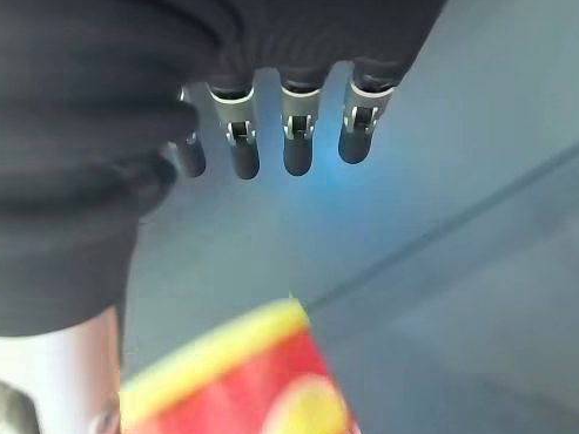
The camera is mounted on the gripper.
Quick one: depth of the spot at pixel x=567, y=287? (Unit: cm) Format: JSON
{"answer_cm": 25.5}
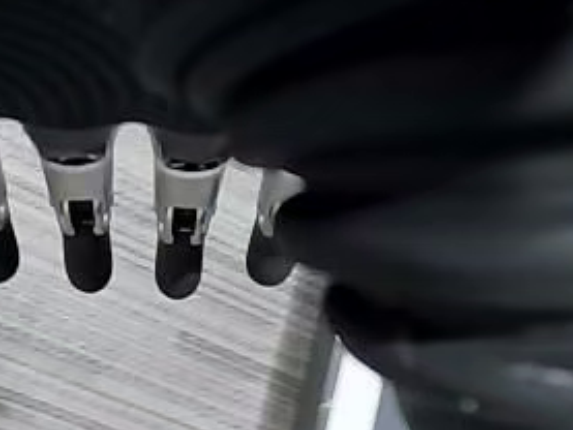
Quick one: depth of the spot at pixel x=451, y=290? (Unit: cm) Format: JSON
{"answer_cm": 6.3}
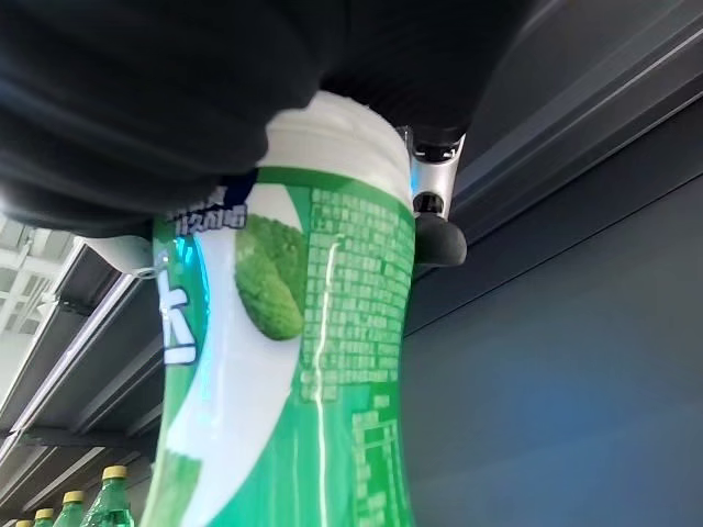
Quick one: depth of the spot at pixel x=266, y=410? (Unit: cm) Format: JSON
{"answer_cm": 5.8}
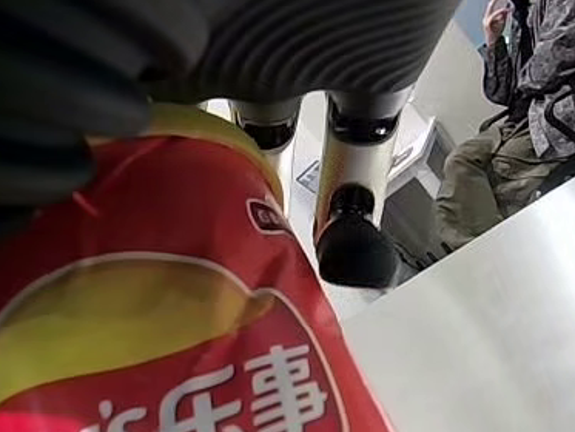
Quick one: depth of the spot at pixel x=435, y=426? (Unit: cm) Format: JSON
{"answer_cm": 33.3}
